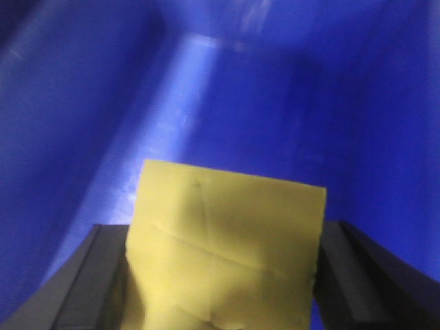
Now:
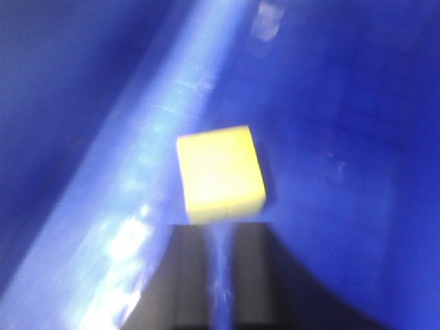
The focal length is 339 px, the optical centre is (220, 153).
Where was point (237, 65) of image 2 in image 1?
[213, 108]
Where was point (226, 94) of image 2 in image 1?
[203, 136]
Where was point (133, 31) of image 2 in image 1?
[119, 81]
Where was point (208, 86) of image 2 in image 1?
[188, 128]
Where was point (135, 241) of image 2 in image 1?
hidden
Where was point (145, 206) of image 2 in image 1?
hidden
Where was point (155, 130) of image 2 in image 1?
[142, 172]
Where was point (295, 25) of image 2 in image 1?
[263, 67]
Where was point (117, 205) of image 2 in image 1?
hidden
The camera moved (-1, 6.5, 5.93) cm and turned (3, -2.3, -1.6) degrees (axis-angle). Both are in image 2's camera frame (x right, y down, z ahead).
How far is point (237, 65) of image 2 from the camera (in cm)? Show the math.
Same point in image 1: (213, 108)
Lens distortion: small
Corrected for the turn = (213, 108) rotated by (-3, 2.3, 1.6) degrees = (228, 126)
Shift in y = 126 - 65 = 61 px
Pixels from centre = 126 - 153 = -27 px
Depth = (focal length × move down - pixels from centre × move ahead) / shift = (339 × 6.5 - (-27) × 5.93) / 61 = (2203.5 - (-160.11)) / 61 = 2363.61 / 61 = 38.7 cm
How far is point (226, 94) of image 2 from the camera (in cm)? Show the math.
Same point in image 1: (203, 136)
Lens distortion: small
Corrected for the turn = (203, 136) rotated by (-3, 2.3, 1.6) degrees = (217, 153)
Shift in y = 153 - 94 = 59 px
Pixels from centre = 153 - 153 = 0 px
Depth = (focal length × move down - pixels from centre × move ahead) / shift = (339 × 6.5 - 0 × 5.93) / 59 = (2203.5 - 0) / 59 = 2203.5 / 59 = 37.3 cm
